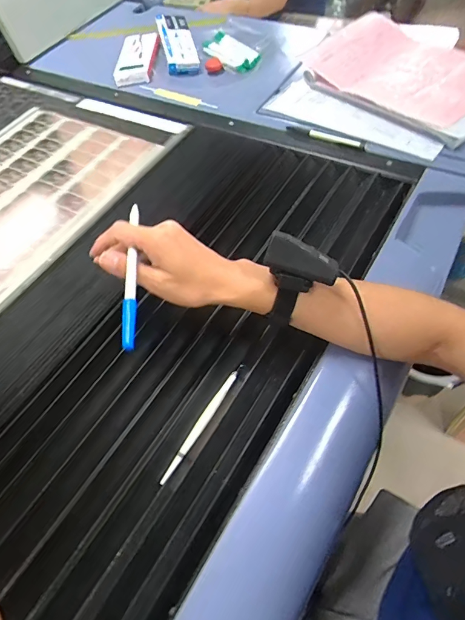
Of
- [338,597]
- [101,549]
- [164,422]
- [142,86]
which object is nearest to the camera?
[101,549]

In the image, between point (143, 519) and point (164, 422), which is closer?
point (143, 519)

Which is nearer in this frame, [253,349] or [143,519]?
[143,519]

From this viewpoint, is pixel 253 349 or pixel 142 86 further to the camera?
pixel 142 86

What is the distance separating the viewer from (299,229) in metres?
0.638

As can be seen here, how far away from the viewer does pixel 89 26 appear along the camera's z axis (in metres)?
0.976

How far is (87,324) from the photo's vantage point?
0.490 meters

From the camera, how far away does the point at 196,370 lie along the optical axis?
455mm

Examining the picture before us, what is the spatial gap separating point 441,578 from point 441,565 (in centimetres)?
1.4

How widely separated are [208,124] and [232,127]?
1.77 inches

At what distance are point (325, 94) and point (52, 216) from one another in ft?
1.686

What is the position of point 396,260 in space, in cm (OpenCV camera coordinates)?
(22.2, -6.8, 53.4)

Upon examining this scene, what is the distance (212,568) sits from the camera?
359 mm

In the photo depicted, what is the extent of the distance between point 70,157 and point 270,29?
54.2cm

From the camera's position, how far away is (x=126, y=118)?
0.749 metres

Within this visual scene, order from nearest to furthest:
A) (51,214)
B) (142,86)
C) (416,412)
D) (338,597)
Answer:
(338,597) < (51,214) < (142,86) < (416,412)

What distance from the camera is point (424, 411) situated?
4.084 ft

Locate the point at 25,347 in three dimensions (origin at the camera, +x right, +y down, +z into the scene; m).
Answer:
(-0.257, 0.046, 0.488)

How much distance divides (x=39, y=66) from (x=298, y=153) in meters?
0.681

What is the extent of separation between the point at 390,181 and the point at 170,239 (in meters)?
0.377

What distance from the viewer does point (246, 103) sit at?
720mm

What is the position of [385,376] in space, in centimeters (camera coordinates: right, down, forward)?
(16.1, 7.1, 41.5)

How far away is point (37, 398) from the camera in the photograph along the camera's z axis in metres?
0.449
